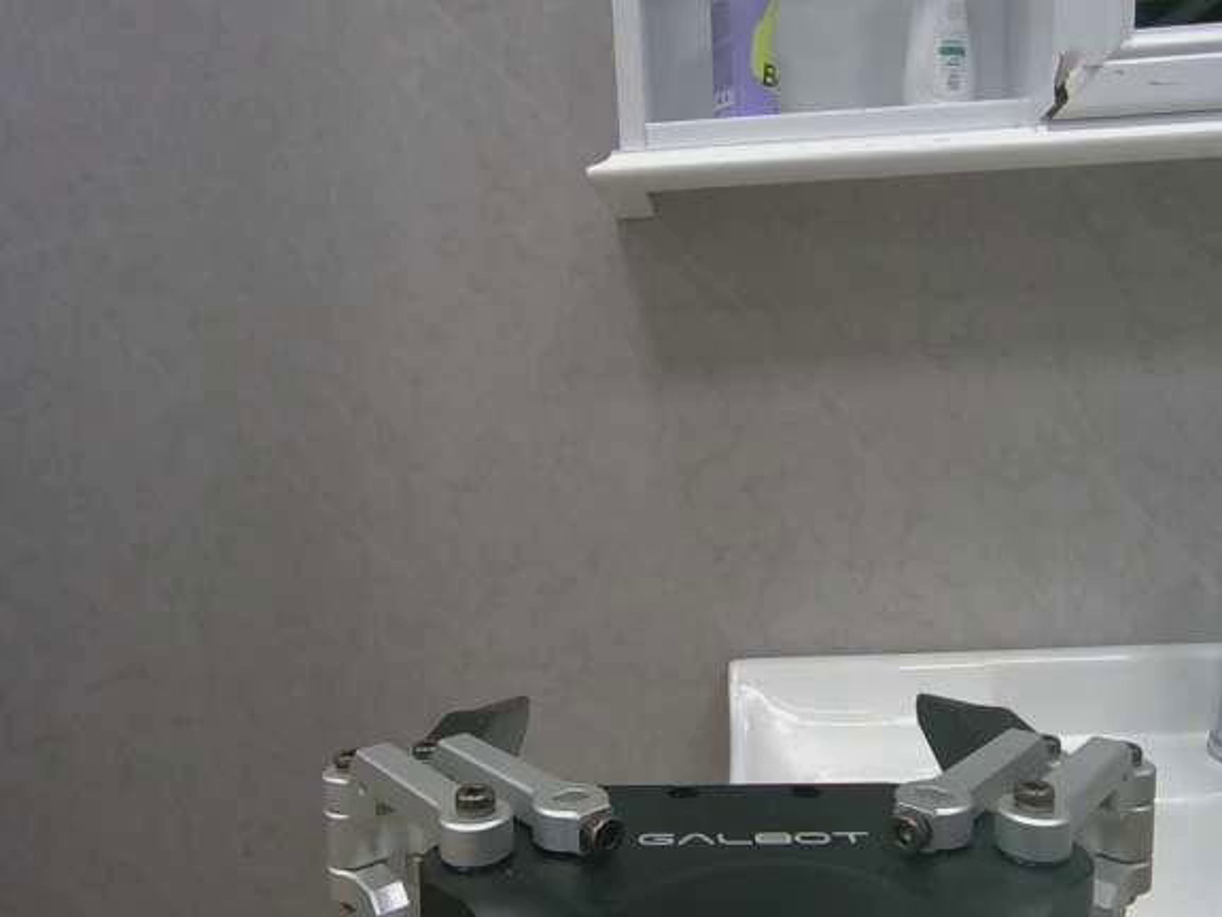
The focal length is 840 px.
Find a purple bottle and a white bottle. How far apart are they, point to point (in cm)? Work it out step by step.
Purple bottle: pixel (732, 62), depth ≈ 55.2 cm
White bottle: pixel (940, 75), depth ≈ 55.5 cm
Difference in the image plane ≈ 13.9 cm
Depth difference = 55.5 - 55.2 = 0.3 cm
Total distance = √(difference in the image plane² + depth difference²) = √(13.9² + 0.3²) = 13.9 cm
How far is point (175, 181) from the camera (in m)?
0.676
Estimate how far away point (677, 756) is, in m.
0.736
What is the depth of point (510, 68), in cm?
64.5
